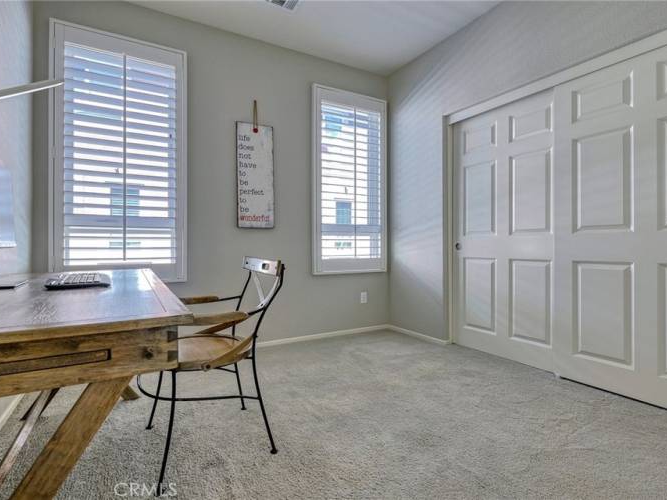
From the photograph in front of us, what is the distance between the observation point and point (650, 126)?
2.10 metres

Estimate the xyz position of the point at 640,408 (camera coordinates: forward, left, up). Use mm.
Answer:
(2061, -1750, -903)

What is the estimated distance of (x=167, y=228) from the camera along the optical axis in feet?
9.84

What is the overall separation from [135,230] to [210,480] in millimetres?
2070

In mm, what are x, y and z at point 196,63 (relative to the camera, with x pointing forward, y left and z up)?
(3132, 1172, 1597)

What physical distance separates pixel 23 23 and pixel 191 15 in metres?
1.16

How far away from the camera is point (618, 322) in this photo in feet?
7.38

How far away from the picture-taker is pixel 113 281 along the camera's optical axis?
1664 millimetres

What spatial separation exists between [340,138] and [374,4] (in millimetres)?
1229

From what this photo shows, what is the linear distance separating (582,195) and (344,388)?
205 cm

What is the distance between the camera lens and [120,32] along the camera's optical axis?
284cm

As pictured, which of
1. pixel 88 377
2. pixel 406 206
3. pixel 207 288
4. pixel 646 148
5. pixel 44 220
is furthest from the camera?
pixel 406 206

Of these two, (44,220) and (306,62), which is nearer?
(44,220)

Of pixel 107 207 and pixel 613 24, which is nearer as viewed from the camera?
pixel 613 24

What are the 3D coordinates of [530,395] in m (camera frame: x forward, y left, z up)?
(2.25, -1.22, -0.90)

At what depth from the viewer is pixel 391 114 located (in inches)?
161

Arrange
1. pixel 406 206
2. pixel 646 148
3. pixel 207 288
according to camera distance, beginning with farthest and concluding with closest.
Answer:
1. pixel 406 206
2. pixel 207 288
3. pixel 646 148

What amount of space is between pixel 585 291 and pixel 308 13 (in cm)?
297

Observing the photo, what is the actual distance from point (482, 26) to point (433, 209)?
1581 mm

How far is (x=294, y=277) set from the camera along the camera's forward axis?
3596 mm

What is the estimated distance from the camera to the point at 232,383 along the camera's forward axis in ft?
8.10

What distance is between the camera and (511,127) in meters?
2.93

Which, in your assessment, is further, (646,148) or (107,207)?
(107,207)
